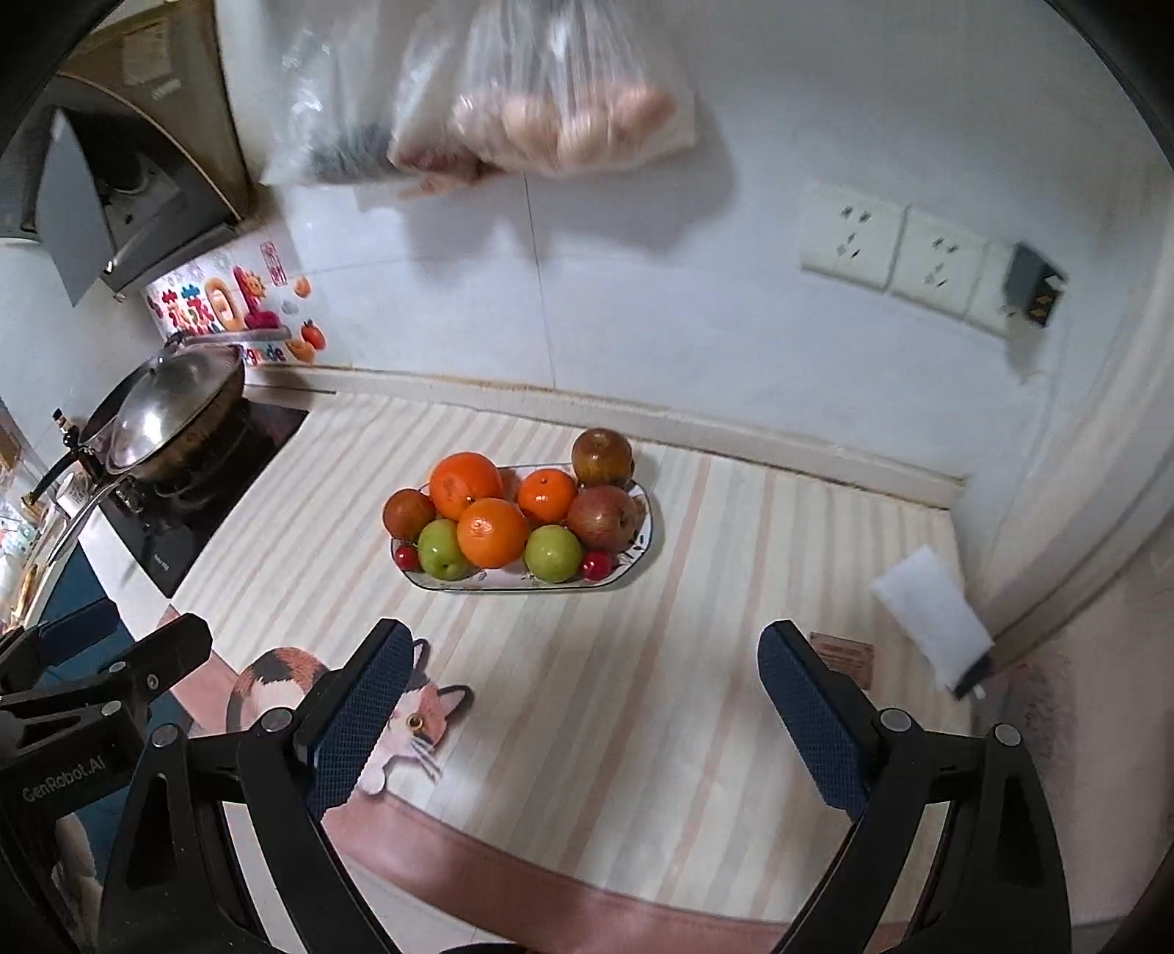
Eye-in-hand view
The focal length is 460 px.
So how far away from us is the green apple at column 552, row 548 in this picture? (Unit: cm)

39.6 centimetres

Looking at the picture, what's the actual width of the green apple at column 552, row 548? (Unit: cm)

5.0 centimetres

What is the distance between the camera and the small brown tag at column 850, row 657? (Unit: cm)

35.9 centimetres

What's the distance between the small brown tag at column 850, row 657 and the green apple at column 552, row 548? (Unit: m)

0.303 metres

